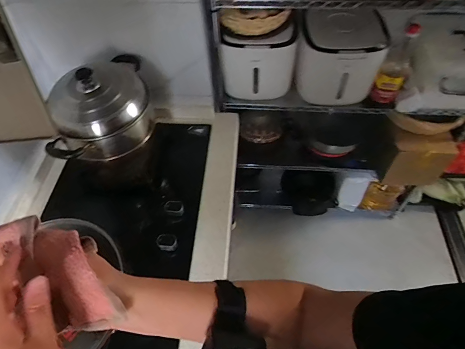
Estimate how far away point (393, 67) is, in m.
0.91
